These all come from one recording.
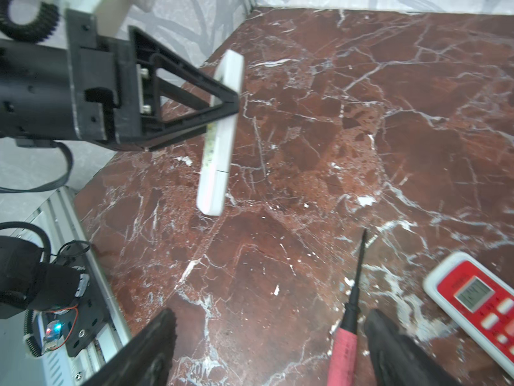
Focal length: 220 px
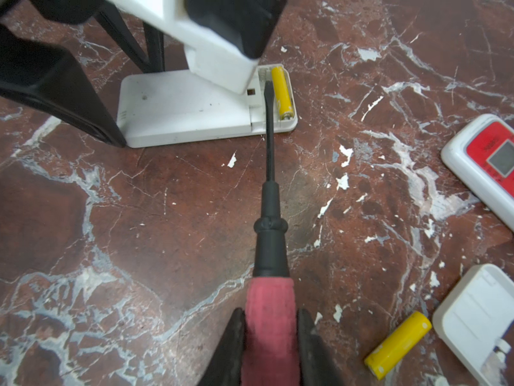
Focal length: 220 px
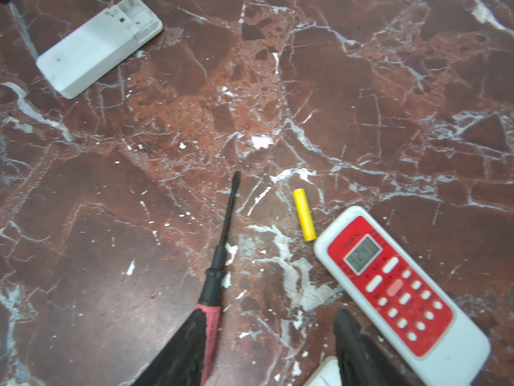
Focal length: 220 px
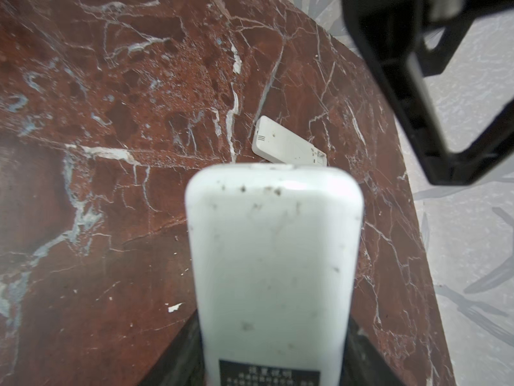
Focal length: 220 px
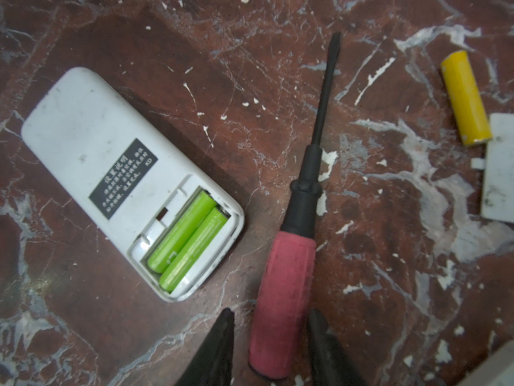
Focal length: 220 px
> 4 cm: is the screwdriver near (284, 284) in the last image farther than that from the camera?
yes
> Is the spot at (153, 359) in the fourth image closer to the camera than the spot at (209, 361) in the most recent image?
no
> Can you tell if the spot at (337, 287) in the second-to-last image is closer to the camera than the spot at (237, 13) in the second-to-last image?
yes
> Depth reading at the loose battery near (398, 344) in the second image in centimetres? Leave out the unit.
11.8
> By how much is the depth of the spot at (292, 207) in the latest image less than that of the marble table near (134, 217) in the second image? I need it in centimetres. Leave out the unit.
5.1
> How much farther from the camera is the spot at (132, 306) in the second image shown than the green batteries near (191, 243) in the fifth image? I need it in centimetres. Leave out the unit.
2.8
